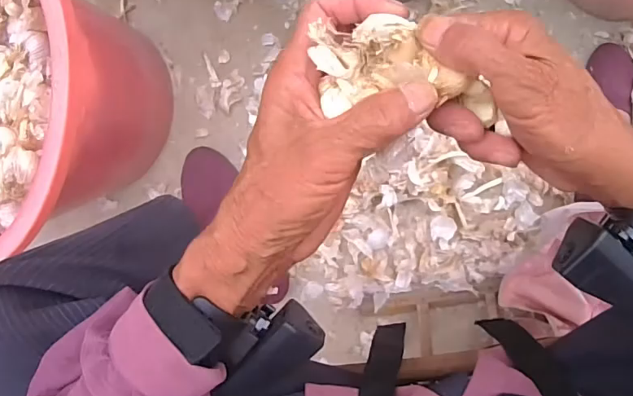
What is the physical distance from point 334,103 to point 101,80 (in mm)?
357

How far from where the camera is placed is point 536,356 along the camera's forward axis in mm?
406

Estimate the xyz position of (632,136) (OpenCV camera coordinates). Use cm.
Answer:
(14.2, -2.8, 19.3)

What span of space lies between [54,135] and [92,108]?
7.2cm

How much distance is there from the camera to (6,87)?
1.463ft

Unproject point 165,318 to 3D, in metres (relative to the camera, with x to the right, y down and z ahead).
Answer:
(-0.076, 0.060, 0.238)

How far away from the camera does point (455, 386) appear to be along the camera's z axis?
344mm

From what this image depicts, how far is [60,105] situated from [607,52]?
2.175 feet

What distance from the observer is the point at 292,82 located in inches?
8.77

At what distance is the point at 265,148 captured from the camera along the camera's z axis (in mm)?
222

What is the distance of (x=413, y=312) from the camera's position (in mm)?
666

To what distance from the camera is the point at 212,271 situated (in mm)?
239

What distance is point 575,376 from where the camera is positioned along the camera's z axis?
0.37 metres

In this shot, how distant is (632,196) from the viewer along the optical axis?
20.1 centimetres

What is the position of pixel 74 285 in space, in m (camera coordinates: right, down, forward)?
(-0.172, 0.061, 0.323)
